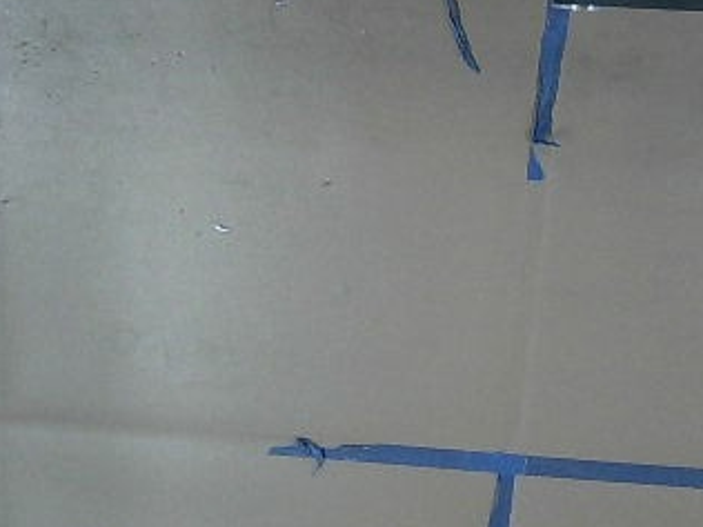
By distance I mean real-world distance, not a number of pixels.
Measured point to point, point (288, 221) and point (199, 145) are 52 millimeters apart.
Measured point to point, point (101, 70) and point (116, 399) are 156 millimeters apart.
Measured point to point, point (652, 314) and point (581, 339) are 34 millimeters apart.
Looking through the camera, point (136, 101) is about 454 millimeters away.
